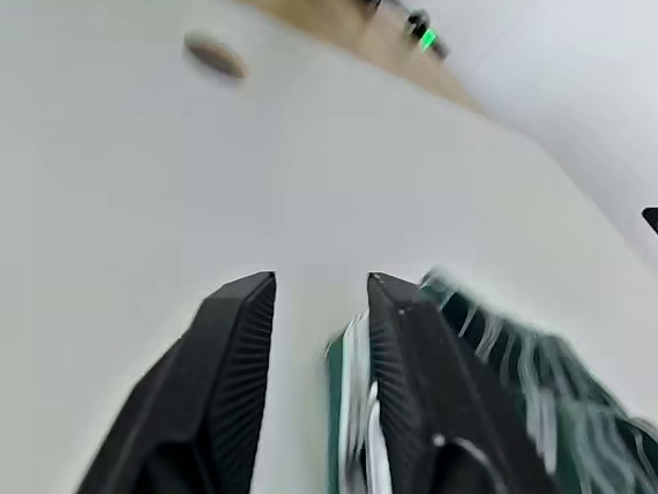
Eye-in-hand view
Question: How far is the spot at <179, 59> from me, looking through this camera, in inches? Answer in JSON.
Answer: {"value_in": 9.9}

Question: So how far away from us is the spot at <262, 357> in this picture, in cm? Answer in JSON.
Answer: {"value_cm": 7.6}

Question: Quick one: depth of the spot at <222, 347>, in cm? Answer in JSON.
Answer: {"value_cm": 6.2}

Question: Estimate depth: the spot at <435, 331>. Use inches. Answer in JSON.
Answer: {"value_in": 2.5}

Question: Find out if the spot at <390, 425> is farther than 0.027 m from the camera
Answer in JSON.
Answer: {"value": true}

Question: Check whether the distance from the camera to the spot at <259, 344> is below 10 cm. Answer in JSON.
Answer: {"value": true}

